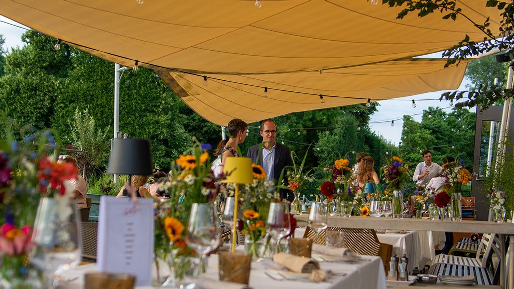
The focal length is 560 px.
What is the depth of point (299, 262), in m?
1.96
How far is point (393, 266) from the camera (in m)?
3.59
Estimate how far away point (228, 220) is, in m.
2.32
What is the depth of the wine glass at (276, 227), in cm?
213.5
